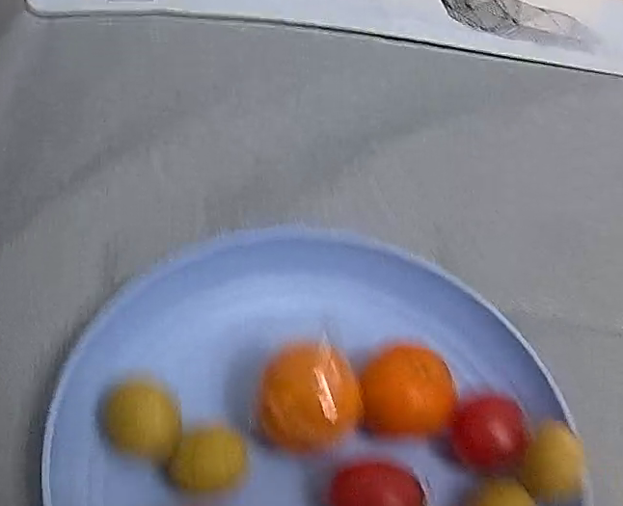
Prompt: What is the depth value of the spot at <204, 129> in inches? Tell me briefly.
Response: 14.1 inches.

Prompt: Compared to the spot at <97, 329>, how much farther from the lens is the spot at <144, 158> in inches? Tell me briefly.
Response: That's about 3.7 inches.

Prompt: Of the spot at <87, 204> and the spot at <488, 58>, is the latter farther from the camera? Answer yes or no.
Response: Yes.

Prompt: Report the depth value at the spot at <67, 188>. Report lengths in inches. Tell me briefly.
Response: Somewhere near 12.5 inches.

